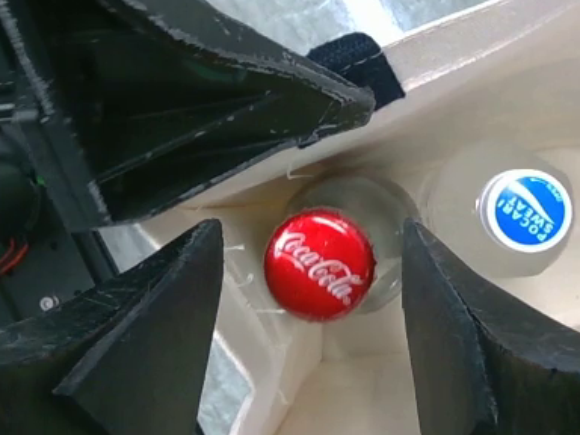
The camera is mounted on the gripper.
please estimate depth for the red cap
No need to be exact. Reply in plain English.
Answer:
The image puts the red cap at a depth of 14cm.
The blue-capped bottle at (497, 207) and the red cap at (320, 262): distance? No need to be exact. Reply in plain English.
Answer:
The blue-capped bottle at (497, 207) and the red cap at (320, 262) are 9cm apart.
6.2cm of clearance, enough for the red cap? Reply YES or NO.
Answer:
YES.
